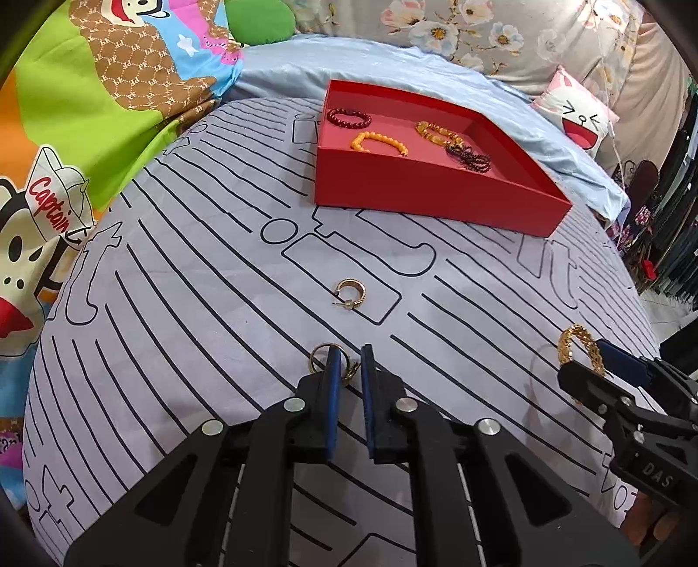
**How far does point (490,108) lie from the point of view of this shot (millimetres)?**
About 456 millimetres

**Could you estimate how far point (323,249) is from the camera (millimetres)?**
About 173 millimetres

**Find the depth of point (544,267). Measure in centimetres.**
About 20.1 centimetres

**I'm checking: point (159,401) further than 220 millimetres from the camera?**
Nope

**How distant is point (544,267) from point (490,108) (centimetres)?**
About 48.5 centimetres

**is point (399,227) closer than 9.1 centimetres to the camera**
Nope

